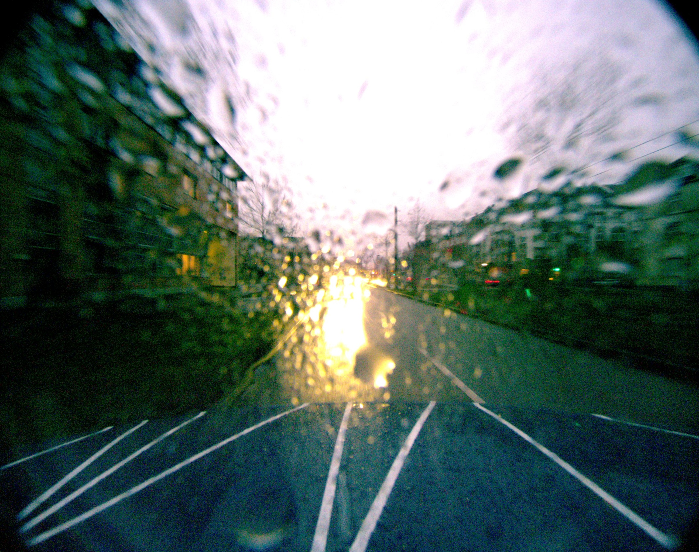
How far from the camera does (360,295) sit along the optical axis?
67.7 feet

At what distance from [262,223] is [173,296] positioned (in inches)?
323

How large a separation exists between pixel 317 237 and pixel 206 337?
88.4 ft

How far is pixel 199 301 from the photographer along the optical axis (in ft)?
49.0

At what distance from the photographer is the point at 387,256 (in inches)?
1237

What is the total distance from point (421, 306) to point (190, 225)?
63.4 ft

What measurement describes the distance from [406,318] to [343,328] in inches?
115

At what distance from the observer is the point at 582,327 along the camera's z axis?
6.49 m

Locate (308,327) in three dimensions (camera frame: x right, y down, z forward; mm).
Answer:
(-1437, 1655, 8394)

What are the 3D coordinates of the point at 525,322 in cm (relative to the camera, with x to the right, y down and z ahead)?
(510, 129, 718)

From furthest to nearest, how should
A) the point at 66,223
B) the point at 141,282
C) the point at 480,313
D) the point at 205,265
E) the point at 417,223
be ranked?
the point at 205,265 > the point at 417,223 > the point at 141,282 > the point at 66,223 > the point at 480,313

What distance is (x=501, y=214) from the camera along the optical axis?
2334 inches

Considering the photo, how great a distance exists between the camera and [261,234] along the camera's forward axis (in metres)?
18.8

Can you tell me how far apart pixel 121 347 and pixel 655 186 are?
4937 cm

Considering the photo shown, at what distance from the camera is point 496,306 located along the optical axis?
38.1 feet

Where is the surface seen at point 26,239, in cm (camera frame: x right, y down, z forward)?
(-1274, -155, 965)

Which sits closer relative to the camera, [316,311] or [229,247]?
[316,311]

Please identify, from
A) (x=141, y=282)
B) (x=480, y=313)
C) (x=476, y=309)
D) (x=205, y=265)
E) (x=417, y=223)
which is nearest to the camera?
(x=480, y=313)

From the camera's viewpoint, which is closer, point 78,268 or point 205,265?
point 78,268

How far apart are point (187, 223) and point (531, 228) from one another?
57344 mm

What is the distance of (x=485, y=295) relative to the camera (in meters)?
19.6

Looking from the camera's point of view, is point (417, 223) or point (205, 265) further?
point (205, 265)

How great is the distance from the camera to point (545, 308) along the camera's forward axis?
11.9 metres
